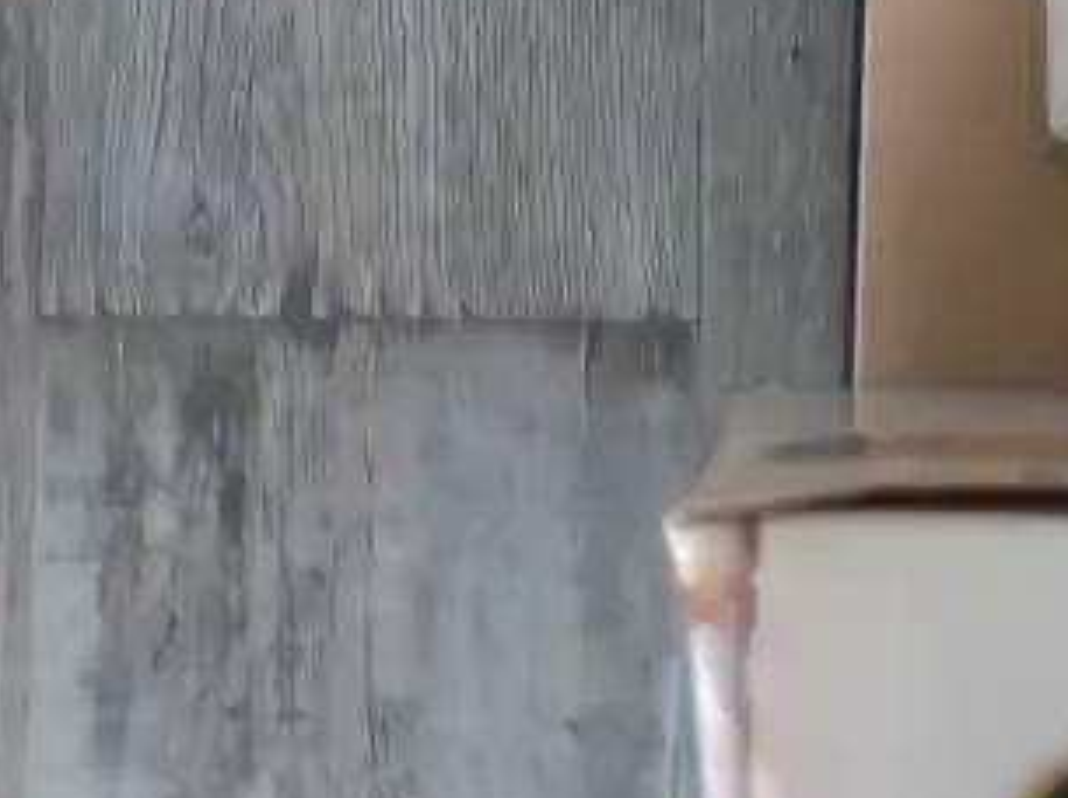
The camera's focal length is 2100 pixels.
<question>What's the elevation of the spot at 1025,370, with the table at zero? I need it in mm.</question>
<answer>0mm.</answer>
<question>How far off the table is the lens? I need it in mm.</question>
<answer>339mm.</answer>
